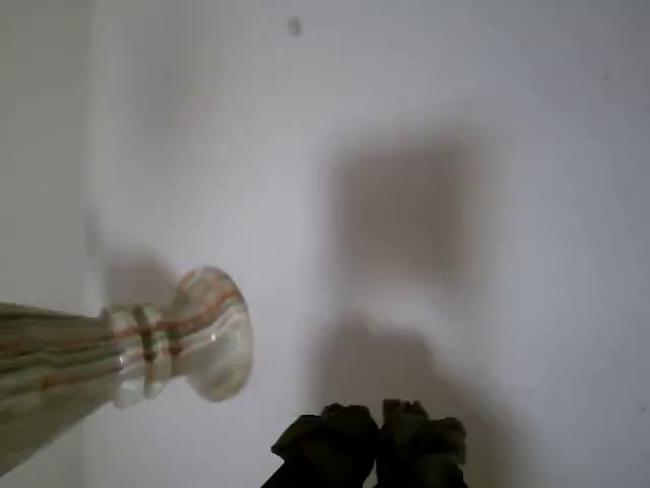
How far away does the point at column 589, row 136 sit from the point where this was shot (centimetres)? Estimated at 9.0 cm.
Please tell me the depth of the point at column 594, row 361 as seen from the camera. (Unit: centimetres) About 9.4 cm.
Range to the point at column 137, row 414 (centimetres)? 32.0 cm, roughly.
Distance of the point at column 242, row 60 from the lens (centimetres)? Around 17.6 cm.
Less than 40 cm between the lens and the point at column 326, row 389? yes
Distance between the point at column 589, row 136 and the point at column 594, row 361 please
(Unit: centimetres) My estimate is 5.9 cm.
